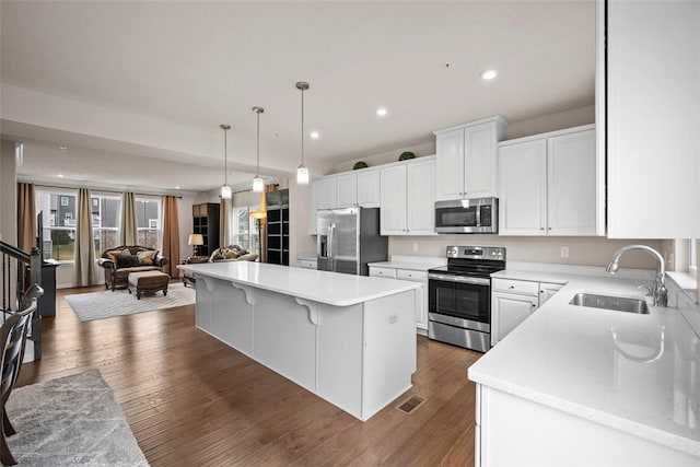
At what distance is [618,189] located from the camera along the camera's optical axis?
0.94m

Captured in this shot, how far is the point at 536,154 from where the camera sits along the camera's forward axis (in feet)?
10.9

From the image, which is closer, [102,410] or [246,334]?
[102,410]

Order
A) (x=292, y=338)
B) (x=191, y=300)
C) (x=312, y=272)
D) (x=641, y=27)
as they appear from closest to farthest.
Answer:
1. (x=641, y=27)
2. (x=292, y=338)
3. (x=312, y=272)
4. (x=191, y=300)

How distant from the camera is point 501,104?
3223 millimetres

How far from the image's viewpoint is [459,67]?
2521mm

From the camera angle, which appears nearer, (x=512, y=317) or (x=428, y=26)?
(x=428, y=26)

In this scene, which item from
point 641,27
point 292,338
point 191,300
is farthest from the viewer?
point 191,300

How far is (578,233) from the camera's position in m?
3.09

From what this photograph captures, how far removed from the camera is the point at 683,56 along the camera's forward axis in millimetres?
848

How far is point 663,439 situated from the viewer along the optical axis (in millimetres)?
728

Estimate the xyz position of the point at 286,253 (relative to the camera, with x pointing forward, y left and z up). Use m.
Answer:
(6.10, 1.22, -0.37)

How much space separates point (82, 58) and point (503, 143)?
12.7 feet

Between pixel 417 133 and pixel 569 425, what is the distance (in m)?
3.76

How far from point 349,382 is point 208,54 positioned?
8.51 feet

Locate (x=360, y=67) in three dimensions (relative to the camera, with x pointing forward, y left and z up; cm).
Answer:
(253, -8, 131)

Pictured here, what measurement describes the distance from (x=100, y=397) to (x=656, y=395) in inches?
132

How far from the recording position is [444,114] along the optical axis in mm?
3482

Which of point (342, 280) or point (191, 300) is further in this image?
point (191, 300)

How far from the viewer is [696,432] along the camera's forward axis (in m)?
0.73

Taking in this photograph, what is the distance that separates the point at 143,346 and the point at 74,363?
2.01 feet

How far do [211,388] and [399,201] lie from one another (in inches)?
123

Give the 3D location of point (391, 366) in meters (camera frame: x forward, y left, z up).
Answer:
(2.44, -0.31, -1.02)
